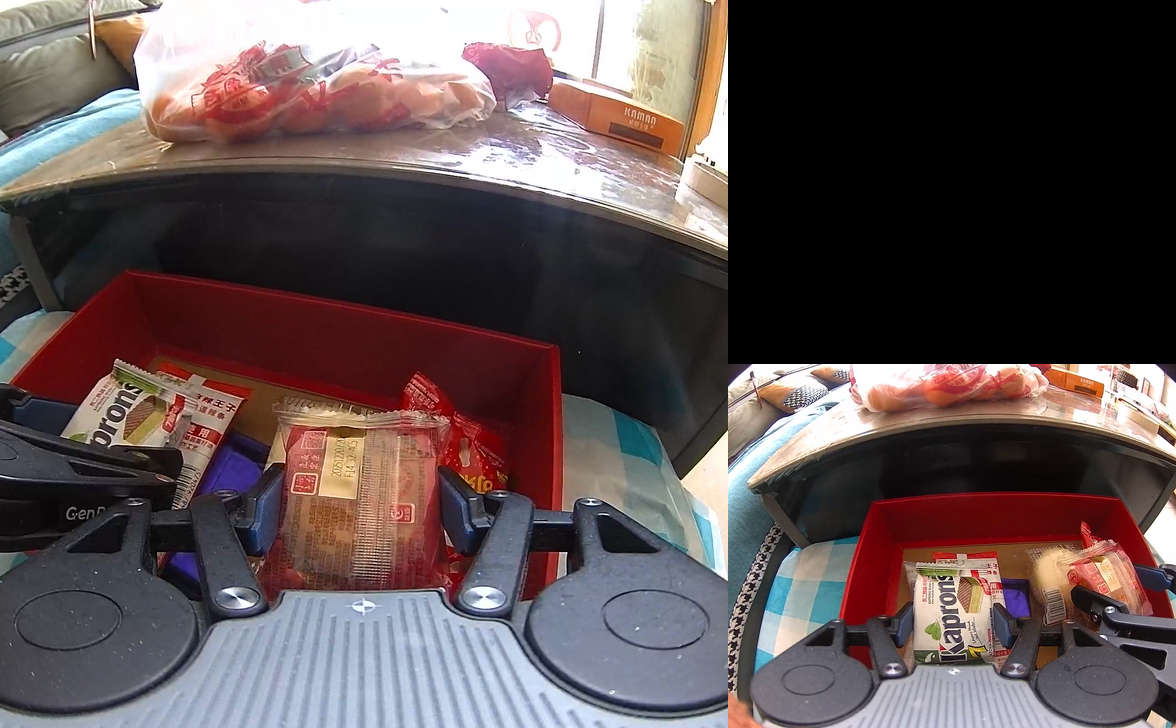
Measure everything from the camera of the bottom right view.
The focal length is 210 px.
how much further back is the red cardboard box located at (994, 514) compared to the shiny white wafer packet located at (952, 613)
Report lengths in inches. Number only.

2.9

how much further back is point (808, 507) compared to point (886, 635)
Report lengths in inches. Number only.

4.8

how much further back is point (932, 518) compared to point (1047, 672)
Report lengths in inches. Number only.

6.3

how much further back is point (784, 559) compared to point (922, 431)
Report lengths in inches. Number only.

4.1

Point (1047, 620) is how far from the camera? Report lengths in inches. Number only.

6.2

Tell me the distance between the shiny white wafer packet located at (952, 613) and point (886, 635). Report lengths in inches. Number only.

2.4

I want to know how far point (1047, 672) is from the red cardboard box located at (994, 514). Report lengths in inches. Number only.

7.0

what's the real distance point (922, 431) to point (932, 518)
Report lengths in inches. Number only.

3.7

